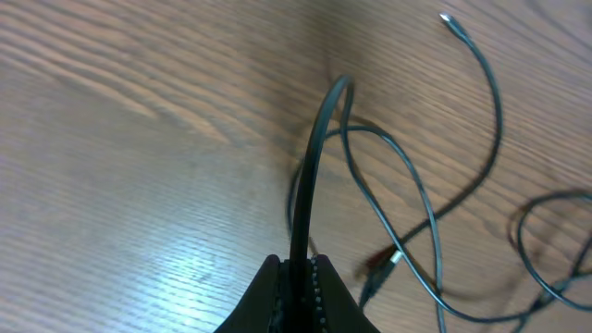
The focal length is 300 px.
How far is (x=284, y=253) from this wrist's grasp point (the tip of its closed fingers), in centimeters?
15.9

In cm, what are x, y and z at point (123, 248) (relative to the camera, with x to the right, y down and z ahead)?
(-13.6, 6.3, 23.1)

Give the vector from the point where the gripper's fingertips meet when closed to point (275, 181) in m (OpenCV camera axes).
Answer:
(-0.018, -0.022, 0.154)

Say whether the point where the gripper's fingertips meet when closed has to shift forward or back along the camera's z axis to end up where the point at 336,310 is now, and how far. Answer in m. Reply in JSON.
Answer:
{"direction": "back", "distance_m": 0.033}

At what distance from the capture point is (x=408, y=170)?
26.6cm

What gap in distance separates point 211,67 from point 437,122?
20.3cm

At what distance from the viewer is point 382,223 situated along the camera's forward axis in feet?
0.857

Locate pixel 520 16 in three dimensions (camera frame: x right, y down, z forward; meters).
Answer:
(0.214, -0.146, 0.286)

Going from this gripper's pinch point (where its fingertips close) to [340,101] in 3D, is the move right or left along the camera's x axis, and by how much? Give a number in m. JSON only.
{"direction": "right", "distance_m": 0.038}

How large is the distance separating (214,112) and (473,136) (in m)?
0.233

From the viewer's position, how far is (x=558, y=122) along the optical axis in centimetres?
29.0

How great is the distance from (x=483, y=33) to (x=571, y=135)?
133 millimetres

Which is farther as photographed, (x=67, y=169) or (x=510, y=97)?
(x=510, y=97)

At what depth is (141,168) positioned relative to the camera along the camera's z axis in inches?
9.23

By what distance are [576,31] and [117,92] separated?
1.406ft

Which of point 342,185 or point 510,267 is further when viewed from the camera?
point 510,267

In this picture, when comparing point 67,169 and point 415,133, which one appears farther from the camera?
point 415,133

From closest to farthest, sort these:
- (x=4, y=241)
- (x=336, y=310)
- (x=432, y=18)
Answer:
1. (x=336, y=310)
2. (x=4, y=241)
3. (x=432, y=18)

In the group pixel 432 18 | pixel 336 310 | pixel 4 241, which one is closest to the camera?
pixel 336 310

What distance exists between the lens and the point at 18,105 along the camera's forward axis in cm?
22.3

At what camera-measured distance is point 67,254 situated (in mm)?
226

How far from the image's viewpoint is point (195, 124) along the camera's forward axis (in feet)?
0.791

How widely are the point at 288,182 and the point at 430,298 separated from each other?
0.165 m

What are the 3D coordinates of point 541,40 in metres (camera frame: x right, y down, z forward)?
(0.237, -0.124, 0.289)

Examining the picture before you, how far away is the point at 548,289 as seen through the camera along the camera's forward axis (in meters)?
0.277

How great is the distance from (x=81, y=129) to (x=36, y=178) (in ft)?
0.162

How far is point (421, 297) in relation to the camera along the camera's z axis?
265 millimetres
